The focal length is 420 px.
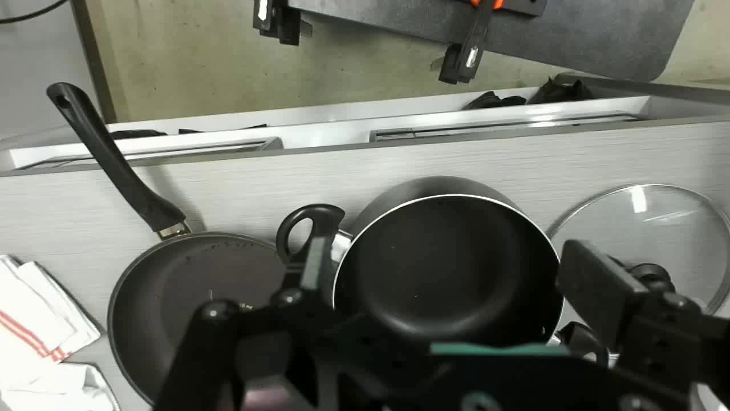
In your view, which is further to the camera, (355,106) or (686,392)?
(355,106)

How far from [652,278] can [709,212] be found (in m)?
0.109

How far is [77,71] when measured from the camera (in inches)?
49.31

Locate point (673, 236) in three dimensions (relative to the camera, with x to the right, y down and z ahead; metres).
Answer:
(0.383, 0.036, 0.520)

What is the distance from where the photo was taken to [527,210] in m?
0.522

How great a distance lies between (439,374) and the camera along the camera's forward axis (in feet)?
0.265

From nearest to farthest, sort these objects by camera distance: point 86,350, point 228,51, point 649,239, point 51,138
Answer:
point 649,239
point 86,350
point 51,138
point 228,51

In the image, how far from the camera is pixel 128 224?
0.564 metres

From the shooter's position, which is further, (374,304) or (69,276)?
(69,276)

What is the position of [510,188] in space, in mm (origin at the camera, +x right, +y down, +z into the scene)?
(179, -24, 515)

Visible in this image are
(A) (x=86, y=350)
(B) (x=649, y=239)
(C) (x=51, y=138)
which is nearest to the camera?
(B) (x=649, y=239)

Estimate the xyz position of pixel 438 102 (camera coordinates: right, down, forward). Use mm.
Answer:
(209, -302, 1204)

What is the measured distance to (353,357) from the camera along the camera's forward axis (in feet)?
0.284

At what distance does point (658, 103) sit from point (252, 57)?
114.1 centimetres

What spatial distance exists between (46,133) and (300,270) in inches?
51.44

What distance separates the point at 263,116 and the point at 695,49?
1.293 m

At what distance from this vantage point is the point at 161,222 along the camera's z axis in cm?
48.5

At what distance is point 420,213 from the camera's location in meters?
0.517

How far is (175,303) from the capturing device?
1.958ft

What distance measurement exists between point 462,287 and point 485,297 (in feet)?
0.110

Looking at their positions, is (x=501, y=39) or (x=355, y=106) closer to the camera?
(x=501, y=39)

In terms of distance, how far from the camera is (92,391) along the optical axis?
66.3 centimetres

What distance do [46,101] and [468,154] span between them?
1182 millimetres
